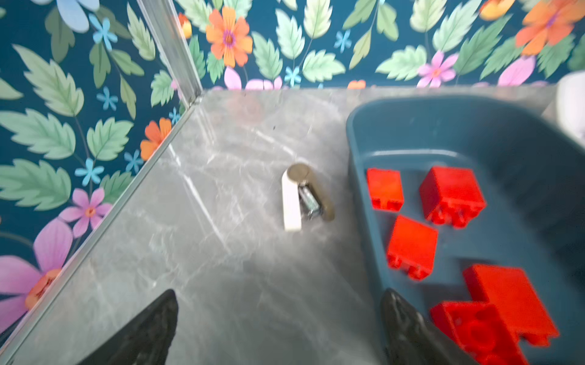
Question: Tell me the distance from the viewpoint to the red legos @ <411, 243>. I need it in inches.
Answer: 6.6 inches.

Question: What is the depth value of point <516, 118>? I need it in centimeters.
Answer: 18.6 centimeters.

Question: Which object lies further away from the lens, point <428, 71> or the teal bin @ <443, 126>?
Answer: Point <428, 71>.

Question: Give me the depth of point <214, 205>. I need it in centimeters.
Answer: 23.2 centimeters.

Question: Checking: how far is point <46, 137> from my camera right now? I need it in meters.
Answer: 0.229 meters.

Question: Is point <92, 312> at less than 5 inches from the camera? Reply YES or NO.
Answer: NO.

